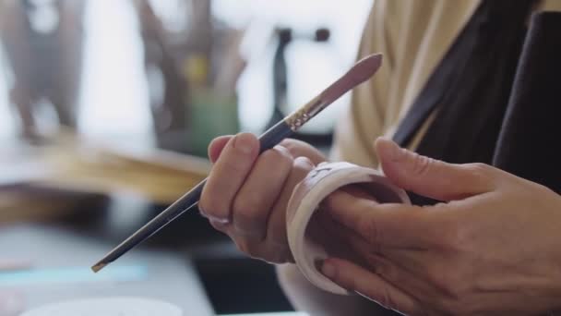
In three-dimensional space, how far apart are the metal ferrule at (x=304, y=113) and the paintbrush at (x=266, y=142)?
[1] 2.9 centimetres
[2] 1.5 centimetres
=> 1
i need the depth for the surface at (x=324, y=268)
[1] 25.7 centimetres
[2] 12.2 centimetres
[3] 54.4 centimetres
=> 3
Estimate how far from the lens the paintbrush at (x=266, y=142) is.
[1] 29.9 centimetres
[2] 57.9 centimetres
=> 2
